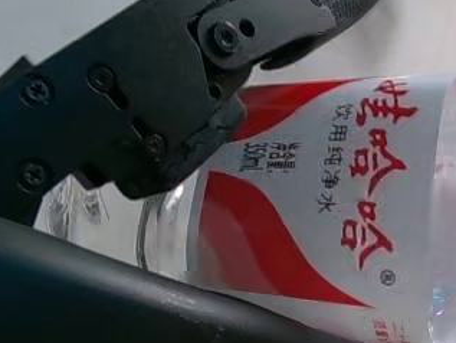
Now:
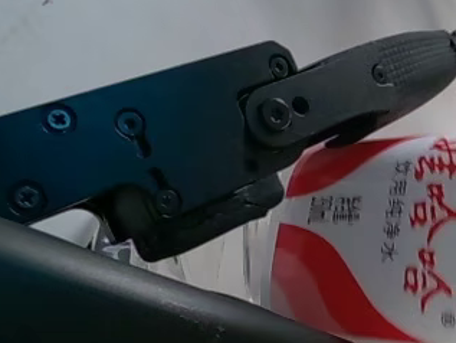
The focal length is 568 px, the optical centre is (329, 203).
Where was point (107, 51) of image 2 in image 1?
out of view
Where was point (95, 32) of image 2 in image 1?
out of view
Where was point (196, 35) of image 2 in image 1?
out of view
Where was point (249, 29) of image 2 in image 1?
out of view
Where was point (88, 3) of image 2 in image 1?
out of view
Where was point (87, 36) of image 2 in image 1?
out of view
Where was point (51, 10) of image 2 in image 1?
out of view
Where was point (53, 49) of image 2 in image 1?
out of view
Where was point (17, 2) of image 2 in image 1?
out of view
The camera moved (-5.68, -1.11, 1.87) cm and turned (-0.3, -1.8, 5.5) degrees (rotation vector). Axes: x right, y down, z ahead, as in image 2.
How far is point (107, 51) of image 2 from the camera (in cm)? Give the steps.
In image 1: out of view, so can't triangulate
Estimated depth ≈ 16.2 cm
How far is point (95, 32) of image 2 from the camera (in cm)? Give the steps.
In image 1: out of view, so can't triangulate
Estimated depth ≈ 15.9 cm
